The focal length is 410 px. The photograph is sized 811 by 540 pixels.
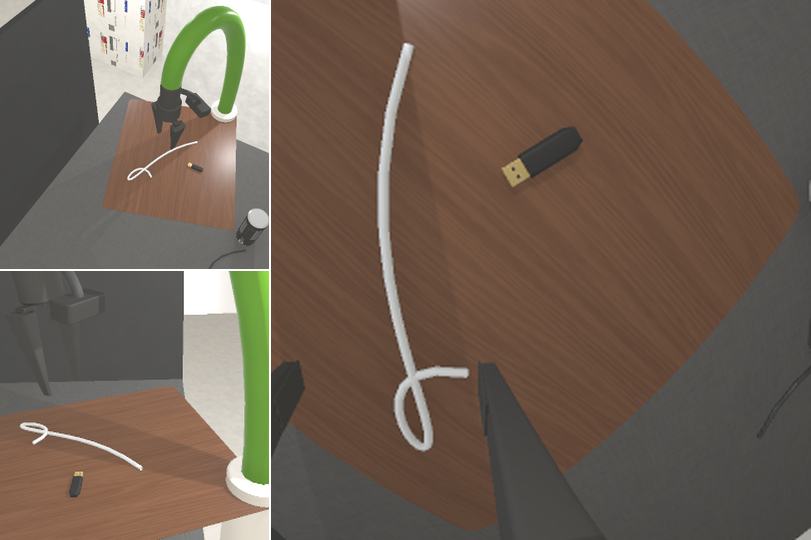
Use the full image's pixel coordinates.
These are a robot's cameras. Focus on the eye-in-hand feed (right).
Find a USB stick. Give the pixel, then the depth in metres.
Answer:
(543, 155), 0.222 metres

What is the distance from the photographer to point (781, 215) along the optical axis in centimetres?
28.2

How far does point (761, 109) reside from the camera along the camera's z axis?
25.6 centimetres

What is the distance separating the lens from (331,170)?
8.16 inches

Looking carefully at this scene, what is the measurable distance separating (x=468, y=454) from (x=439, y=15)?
296 mm

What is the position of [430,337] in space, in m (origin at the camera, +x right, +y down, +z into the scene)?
(-0.068, 0.043, 0.248)

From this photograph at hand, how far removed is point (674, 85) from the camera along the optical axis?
23.6 centimetres

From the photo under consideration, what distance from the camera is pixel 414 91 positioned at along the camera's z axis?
0.20 m

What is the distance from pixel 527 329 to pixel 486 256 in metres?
0.06

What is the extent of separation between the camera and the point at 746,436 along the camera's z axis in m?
0.34

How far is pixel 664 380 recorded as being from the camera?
297 millimetres

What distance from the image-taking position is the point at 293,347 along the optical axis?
0.763 ft

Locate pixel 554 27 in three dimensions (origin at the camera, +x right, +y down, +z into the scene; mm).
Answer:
(13, -140, 211)
